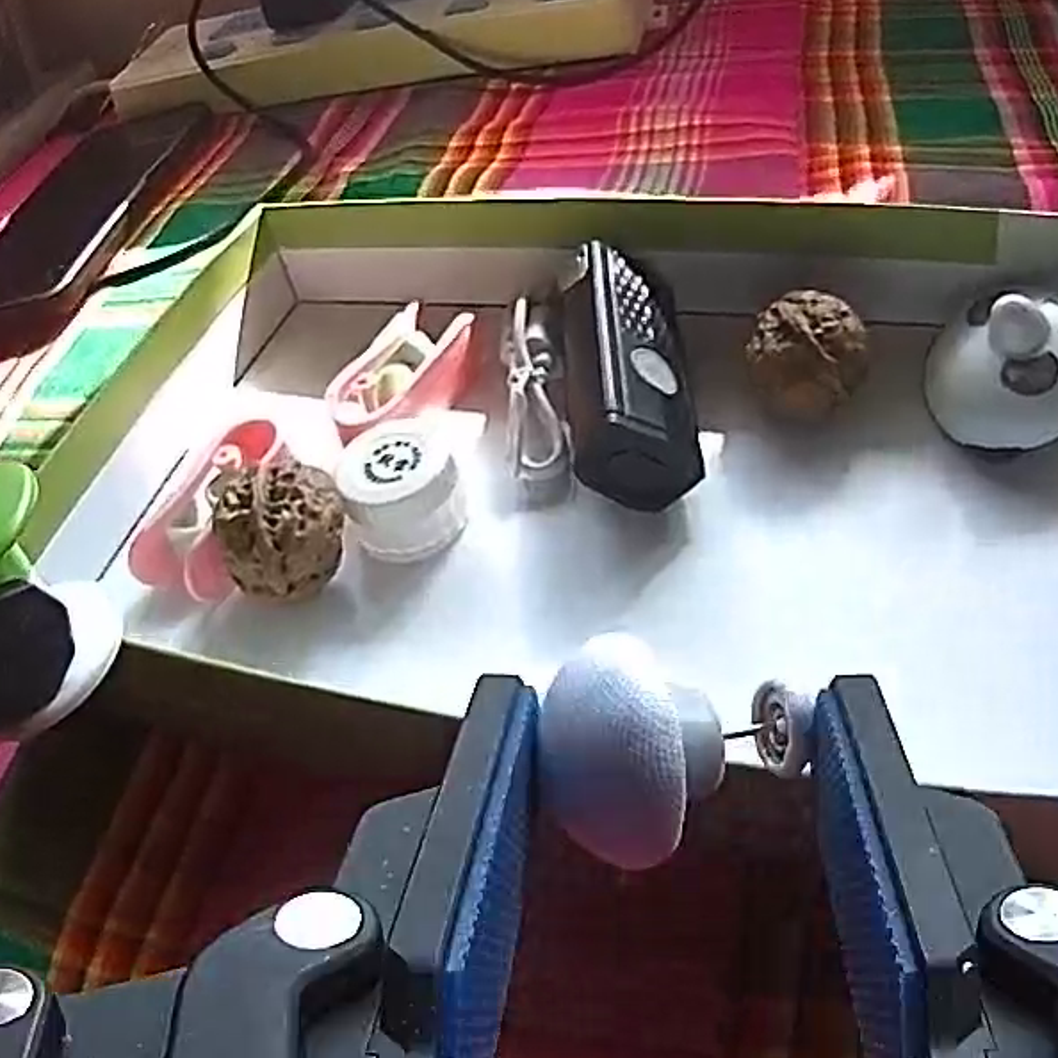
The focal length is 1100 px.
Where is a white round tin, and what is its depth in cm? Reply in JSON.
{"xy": [406, 487], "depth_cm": 22.6}
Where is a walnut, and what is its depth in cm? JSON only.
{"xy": [276, 529], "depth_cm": 21.2}
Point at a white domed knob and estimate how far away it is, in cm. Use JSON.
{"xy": [1014, 366], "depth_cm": 22.5}
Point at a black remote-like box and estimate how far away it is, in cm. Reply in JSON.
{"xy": [627, 371], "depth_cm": 23.1}
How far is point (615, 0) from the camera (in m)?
0.413
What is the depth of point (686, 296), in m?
0.278
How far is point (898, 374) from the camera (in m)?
0.256
